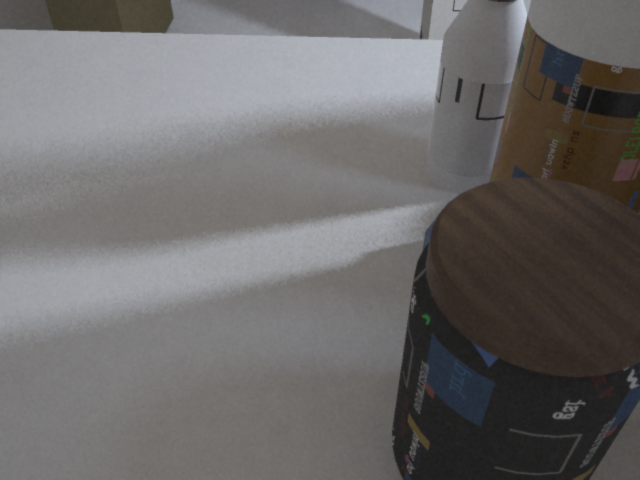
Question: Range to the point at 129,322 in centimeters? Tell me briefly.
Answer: Close to 33.9 cm.

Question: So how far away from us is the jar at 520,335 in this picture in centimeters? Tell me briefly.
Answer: I'd say 17.2 cm.

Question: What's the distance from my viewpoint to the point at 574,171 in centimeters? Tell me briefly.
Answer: It's 27.0 cm away.

